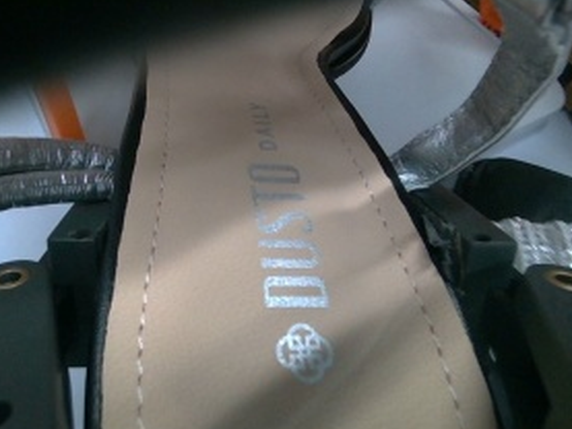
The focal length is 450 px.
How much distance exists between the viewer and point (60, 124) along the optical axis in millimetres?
116

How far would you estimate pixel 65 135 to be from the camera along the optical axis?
0.119 m

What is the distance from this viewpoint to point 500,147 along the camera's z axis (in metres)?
0.227

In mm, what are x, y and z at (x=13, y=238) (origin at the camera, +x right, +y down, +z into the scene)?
(-95, 8, 146)

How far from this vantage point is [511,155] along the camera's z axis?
226 mm

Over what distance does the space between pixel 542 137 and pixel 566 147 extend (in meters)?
0.013

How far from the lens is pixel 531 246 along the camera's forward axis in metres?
0.146

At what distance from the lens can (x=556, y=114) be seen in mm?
250

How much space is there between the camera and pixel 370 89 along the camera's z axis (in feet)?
0.702

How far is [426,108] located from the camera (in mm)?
215

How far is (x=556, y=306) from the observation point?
72 mm

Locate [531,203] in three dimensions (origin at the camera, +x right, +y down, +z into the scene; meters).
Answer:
(0.093, -0.004, 0.182)

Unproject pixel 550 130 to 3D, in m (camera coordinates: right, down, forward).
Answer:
(0.133, -0.043, 0.243)

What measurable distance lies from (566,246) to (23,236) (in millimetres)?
177
